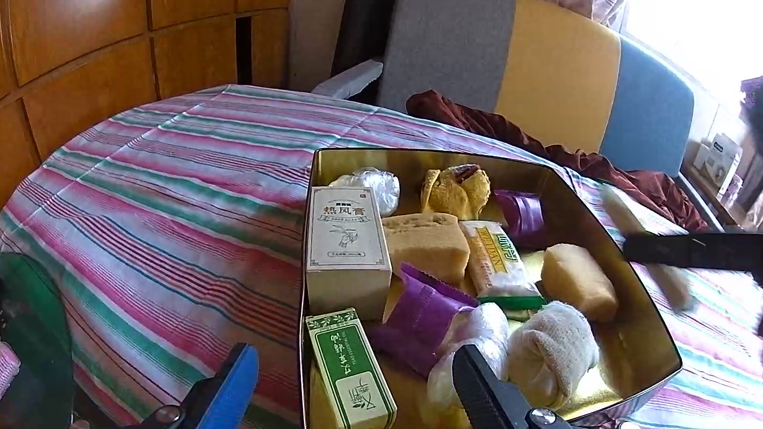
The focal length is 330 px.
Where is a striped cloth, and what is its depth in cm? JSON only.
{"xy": [163, 221], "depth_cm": 30.2}
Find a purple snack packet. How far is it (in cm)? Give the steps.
Pixel: (414, 330)
Opposite edges: (398, 359), (441, 281)
Size in the image = sqrt((441 - 398)^2 + (359 - 281)^2) = 89 px
True size: about 5.7 cm
Depth = focal length * true size / size in the image = 330 * 5.7 / 89 = 21.1 cm
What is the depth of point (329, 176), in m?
0.33
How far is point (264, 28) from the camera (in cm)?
98.9
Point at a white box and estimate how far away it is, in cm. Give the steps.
Pixel: (348, 267)
Opposite edges: (306, 251), (388, 255)
Size in the image = sqrt((388 - 306)^2 + (255 - 251)^2) = 82 px
True size: about 5.2 cm
Depth = focal length * true size / size in the image = 330 * 5.2 / 82 = 20.9 cm
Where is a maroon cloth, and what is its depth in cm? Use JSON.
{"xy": [483, 122], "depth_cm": 59.4}
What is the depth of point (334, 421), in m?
0.16
